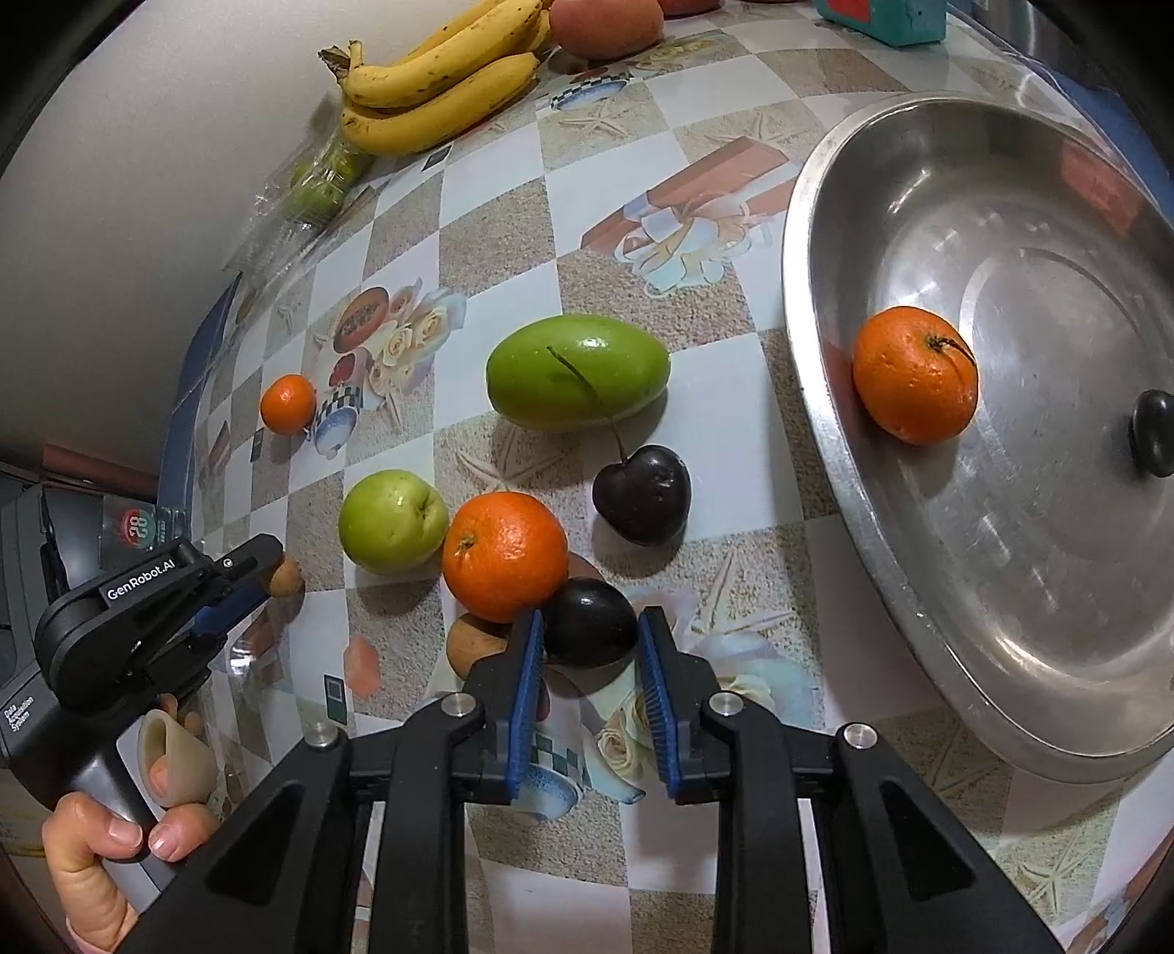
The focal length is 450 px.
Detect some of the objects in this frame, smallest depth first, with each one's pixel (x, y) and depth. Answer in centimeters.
1. green mango: [628, 368], 11.8 cm
2. brown egg: [469, 639], 13.2 cm
3. green apple: [391, 521], 14.2 cm
4. brown egg: [578, 566], 14.3 cm
5. clear plastic bag: [299, 200], 25.3 cm

